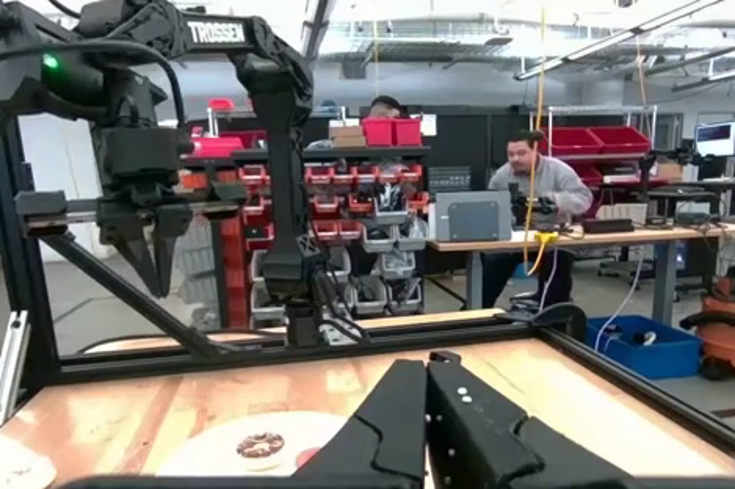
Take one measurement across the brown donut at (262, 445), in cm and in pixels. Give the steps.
Real size ≈ 4.3 cm
Edge pixels: (237, 445), (282, 445)
Apparent size = 282 - 237 = 45 px
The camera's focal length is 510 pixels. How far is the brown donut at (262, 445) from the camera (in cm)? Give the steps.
Distance from the camera = focal length · real size / apparent size = 510 · 4.3 / 45 = 48.7 cm
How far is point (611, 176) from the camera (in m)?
3.35
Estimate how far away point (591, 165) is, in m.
3.43
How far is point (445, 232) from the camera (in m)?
2.29
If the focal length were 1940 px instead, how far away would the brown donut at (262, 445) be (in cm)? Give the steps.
Distance from the camera = focal length · real size / apparent size = 1940 · 4.3 / 45 = 185.4 cm
